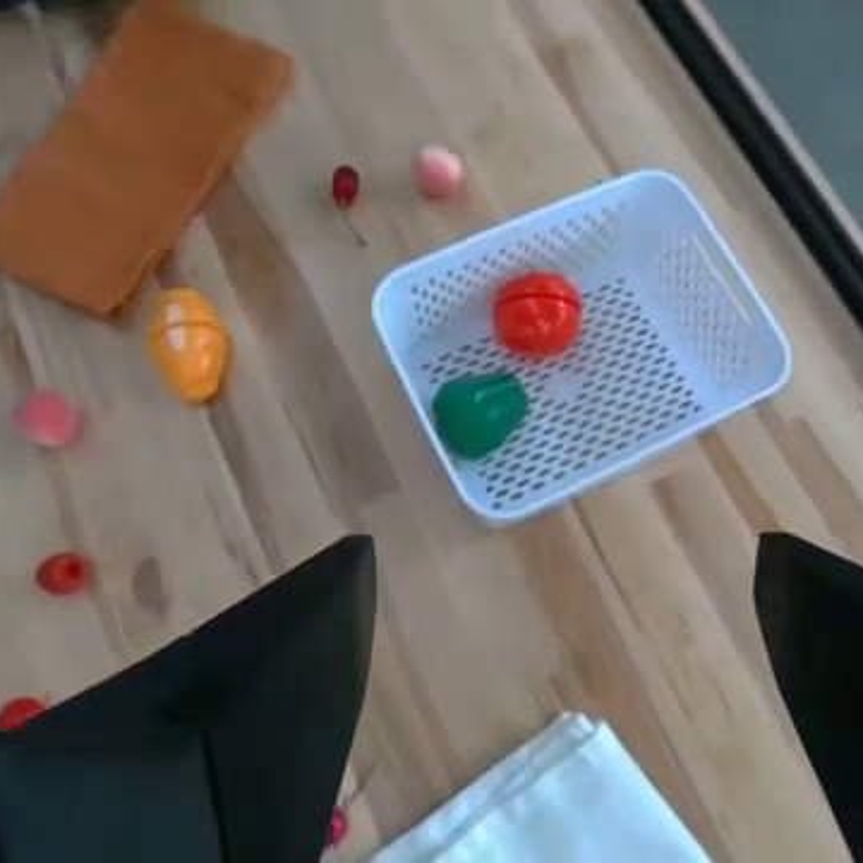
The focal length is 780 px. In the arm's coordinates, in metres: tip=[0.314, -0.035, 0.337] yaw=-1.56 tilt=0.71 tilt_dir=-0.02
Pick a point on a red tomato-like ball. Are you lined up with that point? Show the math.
Red tomato-like ball: pixel (535, 315)
Where the gripper would land, going straight down: (504, 682)
Error right in the image ~ 0.016 m
Error up in the image ~ 0.201 m
Image right, in the arm's axes = (cos(yaw), sin(yaw)) = (cos(-1.56), sin(-1.56)) = (0.011, -1.000)
Image up, in the arm's axes = (-sin(yaw), cos(yaw)) = (1.000, 0.011)
Move = error right * image right + error up * image up = 0.016 * (0.011, -1.000) + 0.201 * (1.000, 0.011) = (0.201, -0.014) m
Goal = tip + move = (0.314, -0.035) + (0.201, -0.014) = (0.515, -0.049) m
Distance to move = sqrt(0.201**2 + (-0.014)**2) = 0.201 m
Lined up (within 0.02 m)? 0.201 >= 0.02, so no
